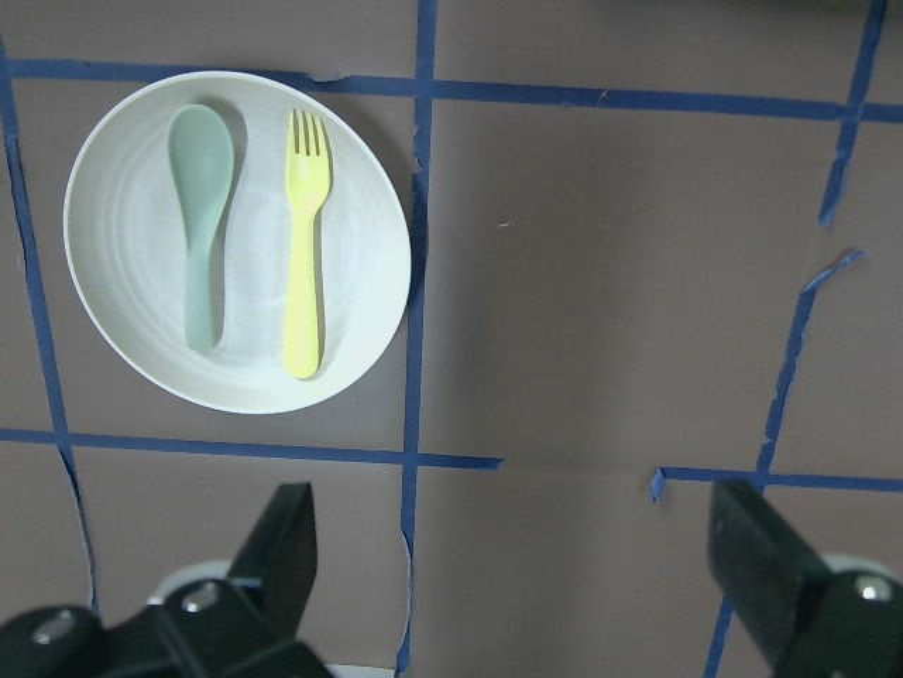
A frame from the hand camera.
Prompt: Would you say the plate at (x=123, y=233) is less than 60 cm from the gripper's fingertips?
Response: Yes.

Prompt: Find the depth of the teal spoon at (x=202, y=154). I need it in cm. Digits only.
Response: 37.6

Prompt: Say whether the arm needs to shift left or right to align with the teal spoon at (x=202, y=154).
Response: left

